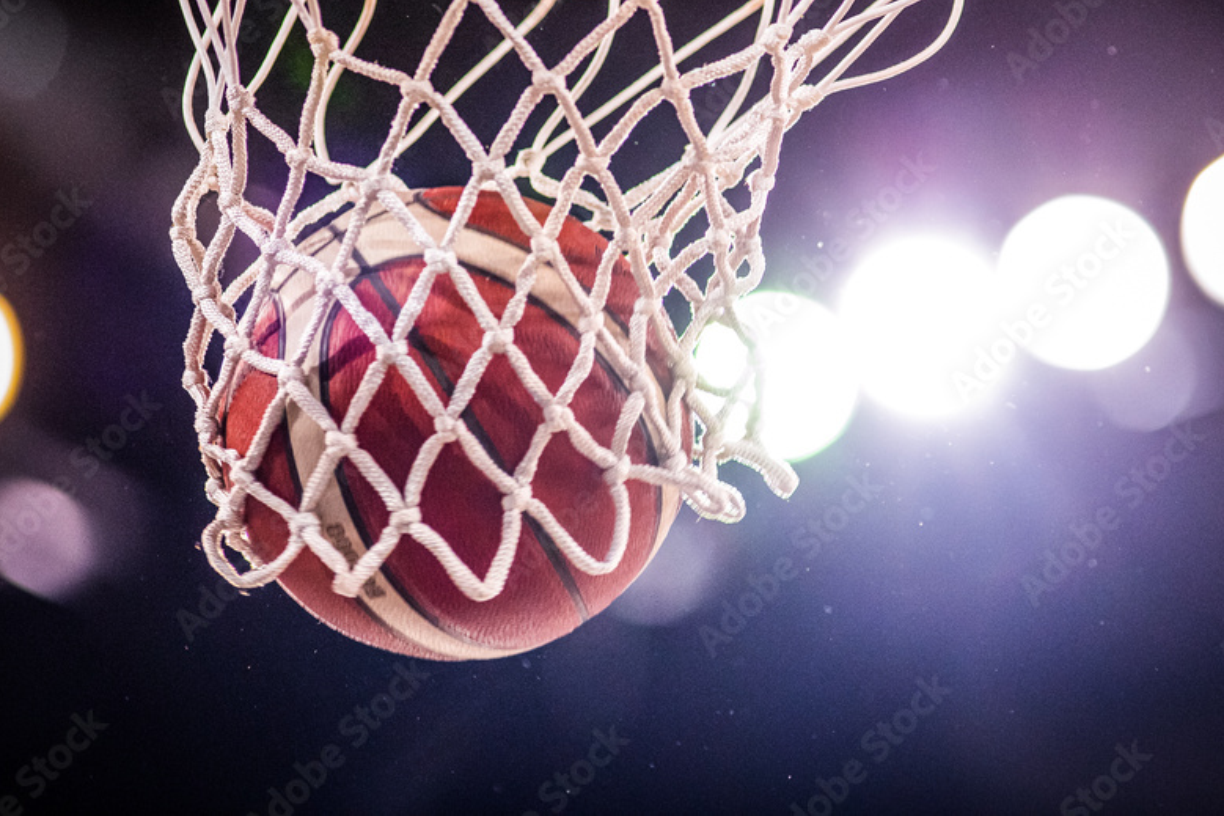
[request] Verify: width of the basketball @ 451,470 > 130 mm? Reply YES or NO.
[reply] YES
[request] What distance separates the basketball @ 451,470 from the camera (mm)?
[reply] 653
